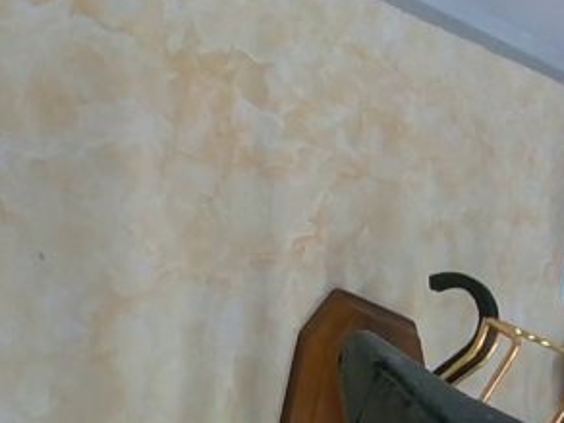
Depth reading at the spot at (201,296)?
16.2 inches.
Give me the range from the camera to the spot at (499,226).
26.3 inches.
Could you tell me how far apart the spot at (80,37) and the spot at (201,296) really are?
5.9 inches.
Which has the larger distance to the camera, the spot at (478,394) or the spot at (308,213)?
The spot at (478,394).
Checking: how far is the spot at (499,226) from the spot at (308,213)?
9.8 inches.
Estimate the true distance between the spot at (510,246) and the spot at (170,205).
15.1 inches.
